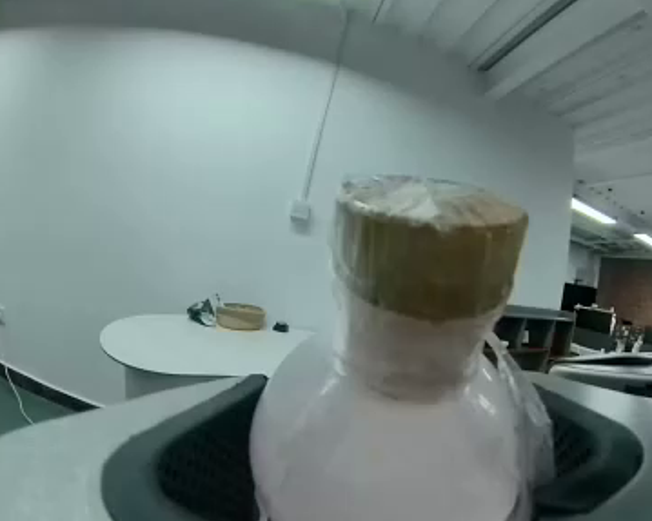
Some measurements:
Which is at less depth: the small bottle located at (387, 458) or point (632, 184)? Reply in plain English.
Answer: The small bottle located at (387, 458) is nearer.
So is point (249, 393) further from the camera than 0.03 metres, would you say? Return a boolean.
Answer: true
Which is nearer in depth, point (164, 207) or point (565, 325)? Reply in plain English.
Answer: That's point (164, 207).
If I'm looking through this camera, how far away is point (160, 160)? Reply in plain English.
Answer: Looks like 1.3 metres.
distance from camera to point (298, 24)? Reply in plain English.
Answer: Around 1.3 metres.
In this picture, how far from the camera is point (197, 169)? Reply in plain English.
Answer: It's about 1.3 metres away.
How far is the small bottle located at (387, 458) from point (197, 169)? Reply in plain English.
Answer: Close to 1.5 metres.
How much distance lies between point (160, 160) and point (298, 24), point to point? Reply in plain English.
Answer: Roughly 1.1 metres.
